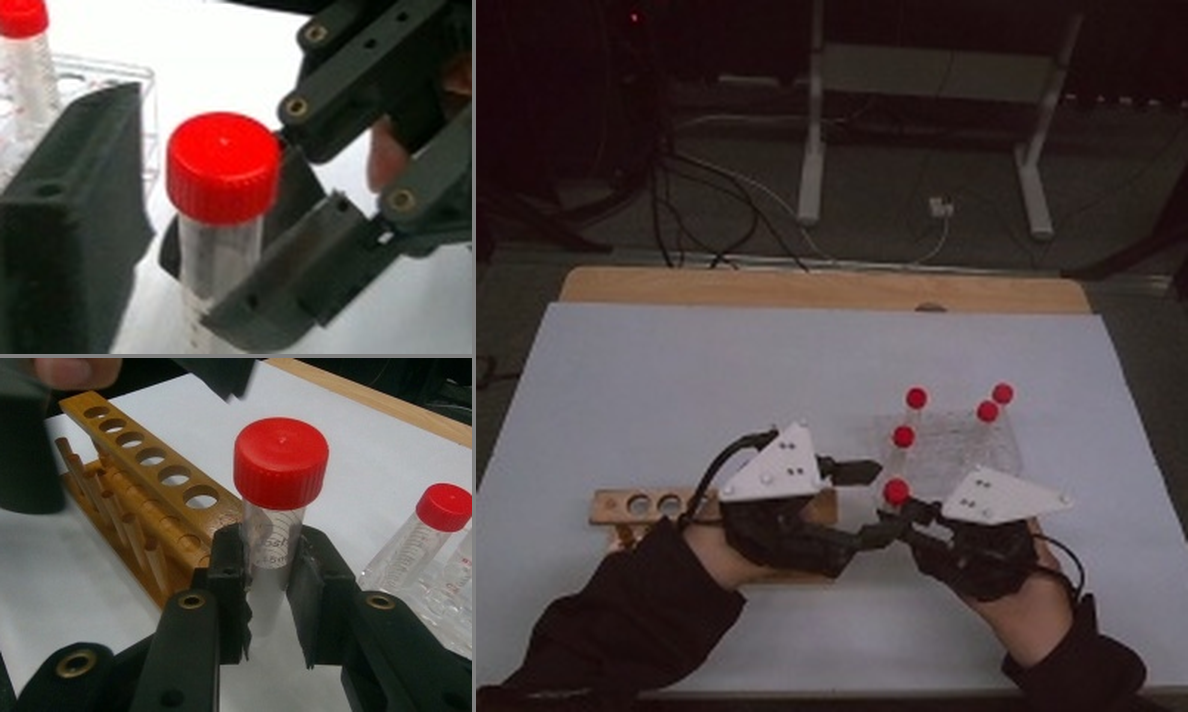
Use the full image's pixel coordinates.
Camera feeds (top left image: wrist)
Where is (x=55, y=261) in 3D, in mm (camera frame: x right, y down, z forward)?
(-20, 9, 76)

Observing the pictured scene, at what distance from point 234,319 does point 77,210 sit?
0.070 m

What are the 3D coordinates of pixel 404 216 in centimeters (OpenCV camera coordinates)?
(3.3, 0.8, 13.1)

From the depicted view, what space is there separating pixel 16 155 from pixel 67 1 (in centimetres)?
26.1

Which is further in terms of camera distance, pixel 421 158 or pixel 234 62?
pixel 234 62

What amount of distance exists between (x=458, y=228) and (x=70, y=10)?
16.63 inches

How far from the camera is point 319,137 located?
0.533 ft

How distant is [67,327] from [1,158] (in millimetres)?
217

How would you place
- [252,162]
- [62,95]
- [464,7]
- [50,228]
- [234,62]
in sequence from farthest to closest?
[234,62] → [62,95] → [464,7] → [252,162] → [50,228]

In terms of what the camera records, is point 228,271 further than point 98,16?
No

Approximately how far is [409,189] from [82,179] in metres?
0.076

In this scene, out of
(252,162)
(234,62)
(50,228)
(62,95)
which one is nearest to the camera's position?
(50,228)

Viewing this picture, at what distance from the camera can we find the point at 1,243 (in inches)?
2.93

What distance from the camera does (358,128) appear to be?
16.8 cm

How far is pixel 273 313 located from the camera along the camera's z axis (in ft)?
0.451

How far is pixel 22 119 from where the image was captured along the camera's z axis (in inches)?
11.74

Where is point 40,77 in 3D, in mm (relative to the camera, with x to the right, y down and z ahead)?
(-84, -43, 282)

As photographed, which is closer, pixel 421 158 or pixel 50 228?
pixel 50 228

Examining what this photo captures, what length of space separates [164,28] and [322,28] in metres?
0.327

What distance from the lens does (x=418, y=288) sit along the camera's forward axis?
32.3cm

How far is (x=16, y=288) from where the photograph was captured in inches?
3.02

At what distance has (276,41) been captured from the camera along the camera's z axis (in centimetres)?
47.3

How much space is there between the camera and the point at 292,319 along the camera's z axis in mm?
141
